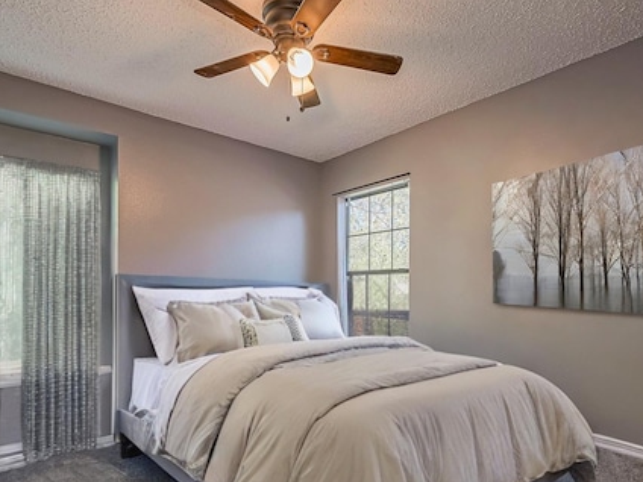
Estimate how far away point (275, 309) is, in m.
3.176
